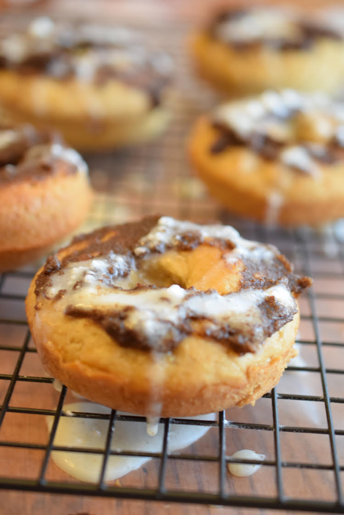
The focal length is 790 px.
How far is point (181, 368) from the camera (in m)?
0.219
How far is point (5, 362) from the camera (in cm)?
26.7
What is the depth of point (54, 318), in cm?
22.9
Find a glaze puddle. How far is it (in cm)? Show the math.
Location: (119, 441)
Endpoints: (56, 445), (204, 434)
Span in pixels = √((204 − 56)² + (445 − 434)²) = 148 px
True span ≈ 4.5 cm
Distance from the camera = focal length × true span / span in pixels = 790 × 4.5 / 148 = 24.0 cm
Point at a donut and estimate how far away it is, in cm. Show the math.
Location: (166, 317)
Endpoints: (28, 313), (298, 319)
Span in pixels = √((298 − 28)² + (319 − 313)²) = 270 px
True span ≈ 7.8 cm
Distance from the camera = focal length × true span / span in pixels = 790 × 7.8 / 270 = 22.8 cm
